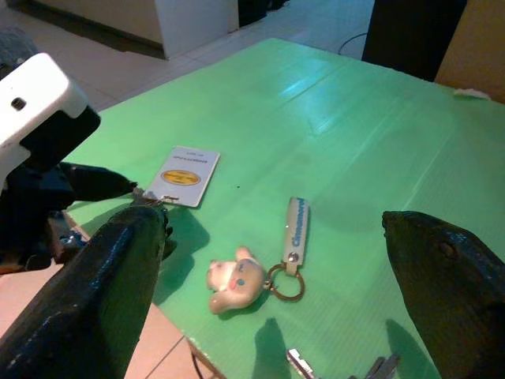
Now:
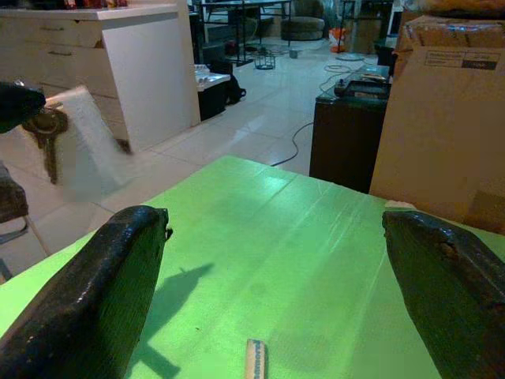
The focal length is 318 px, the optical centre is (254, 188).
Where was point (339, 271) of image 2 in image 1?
[394, 149]
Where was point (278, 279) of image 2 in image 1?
[325, 151]
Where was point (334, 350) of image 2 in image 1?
hidden
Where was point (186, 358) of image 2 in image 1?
[224, 210]
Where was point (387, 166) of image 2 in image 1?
[465, 47]
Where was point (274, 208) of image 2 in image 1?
[323, 89]
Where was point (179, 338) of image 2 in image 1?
[217, 192]
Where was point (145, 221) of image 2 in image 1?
on the gripper
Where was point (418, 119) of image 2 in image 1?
out of view
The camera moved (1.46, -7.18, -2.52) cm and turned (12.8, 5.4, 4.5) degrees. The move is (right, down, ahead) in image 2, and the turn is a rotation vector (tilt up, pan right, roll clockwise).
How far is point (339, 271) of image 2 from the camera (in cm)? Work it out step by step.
In image 1: (394, 149)
Lens distortion: small
Corrected for the turn = (394, 149) rotated by (-12.8, -5.4, -4.5) degrees = (358, 211)
Parallax in y = 211 - 271 = -60 px
Pixels from centre = 211 - 188 = 23 px
Depth = (focal length * move down - pixels from centre * move ahead) / parallax = (318 * (-7.18) - 23 * (-2.52)) / (-60) = (-2283.24 - (-57.96)) / (-60) = -2225.28 / (-60) = 37.1 cm
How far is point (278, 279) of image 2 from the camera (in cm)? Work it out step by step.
In image 1: (325, 151)
Lens distortion: small
Corrected for the turn = (325, 151) rotated by (-12.8, -5.4, -4.5) degrees = (294, 218)
Parallax in y = 218 - 279 = -61 px
Pixels from centre = 218 - 188 = 30 px
Depth = (focal length * move down - pixels from centre * move ahead) / parallax = (318 * (-7.18) - 30 * (-2.52)) / (-61) = (-2283.24 - (-75.6)) / (-61) = -2207.64 / (-61) = 36.2 cm
